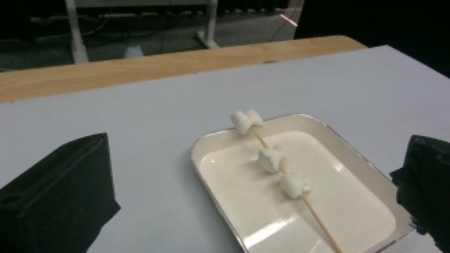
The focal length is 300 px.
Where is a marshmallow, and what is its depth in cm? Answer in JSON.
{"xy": [296, 186], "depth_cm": 23.9}
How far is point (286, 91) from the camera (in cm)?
38.2
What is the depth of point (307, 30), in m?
1.322
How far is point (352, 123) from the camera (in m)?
0.349
